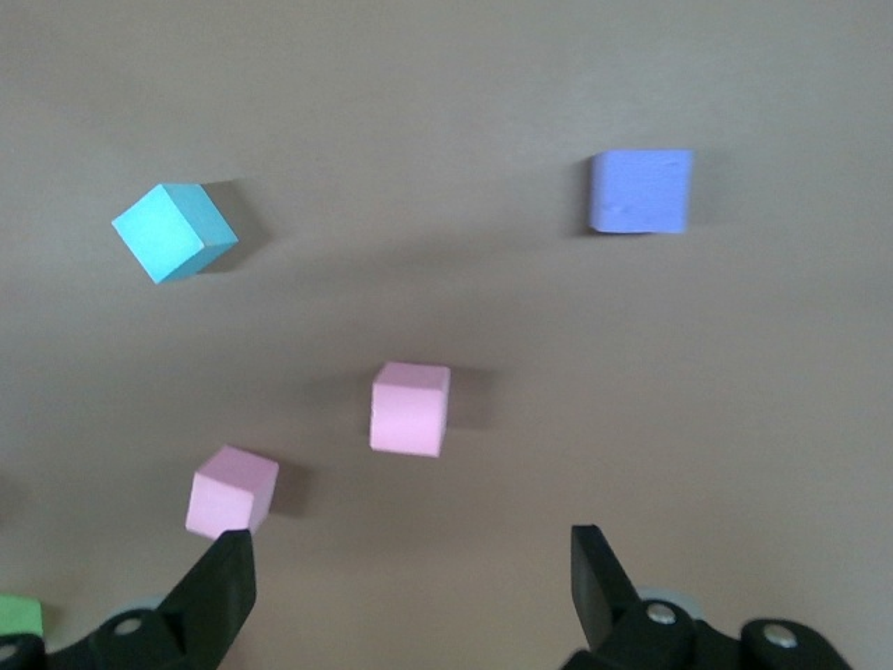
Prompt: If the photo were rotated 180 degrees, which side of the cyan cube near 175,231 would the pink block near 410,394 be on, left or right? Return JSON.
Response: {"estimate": "left"}

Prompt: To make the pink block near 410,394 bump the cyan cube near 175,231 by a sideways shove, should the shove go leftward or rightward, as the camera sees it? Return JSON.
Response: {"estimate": "leftward"}

